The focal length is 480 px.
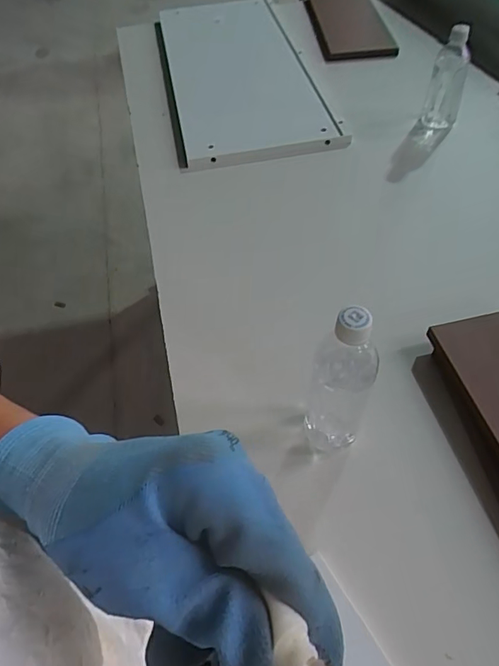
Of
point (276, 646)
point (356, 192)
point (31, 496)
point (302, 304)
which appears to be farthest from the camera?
point (302, 304)

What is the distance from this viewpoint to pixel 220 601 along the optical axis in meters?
0.174

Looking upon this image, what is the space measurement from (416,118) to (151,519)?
3.570ft

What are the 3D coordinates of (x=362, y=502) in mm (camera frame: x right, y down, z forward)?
(131, 196, 553)

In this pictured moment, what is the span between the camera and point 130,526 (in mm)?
174

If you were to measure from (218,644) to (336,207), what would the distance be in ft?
2.932

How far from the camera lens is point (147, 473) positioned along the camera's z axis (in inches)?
7.06

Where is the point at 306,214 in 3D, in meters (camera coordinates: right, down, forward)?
(0.117, -0.244, 0.983)

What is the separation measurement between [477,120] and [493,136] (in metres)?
0.053

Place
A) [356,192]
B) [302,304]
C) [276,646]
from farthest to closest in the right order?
1. [302,304]
2. [356,192]
3. [276,646]

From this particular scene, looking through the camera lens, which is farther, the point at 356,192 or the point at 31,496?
the point at 356,192

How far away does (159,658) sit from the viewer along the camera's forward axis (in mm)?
194

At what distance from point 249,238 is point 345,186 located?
8.78 inches

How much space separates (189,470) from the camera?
0.581ft

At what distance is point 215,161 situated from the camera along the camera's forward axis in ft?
3.135

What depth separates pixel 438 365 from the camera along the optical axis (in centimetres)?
64.4

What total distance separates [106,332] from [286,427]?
1.337m

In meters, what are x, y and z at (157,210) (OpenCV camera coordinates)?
(-0.197, -0.260, 1.020)

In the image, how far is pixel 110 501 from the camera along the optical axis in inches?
7.02

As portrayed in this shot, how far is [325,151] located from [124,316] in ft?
3.450

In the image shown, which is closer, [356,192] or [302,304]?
[356,192]

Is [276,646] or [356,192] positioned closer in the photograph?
[276,646]

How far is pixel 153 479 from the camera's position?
0.178m
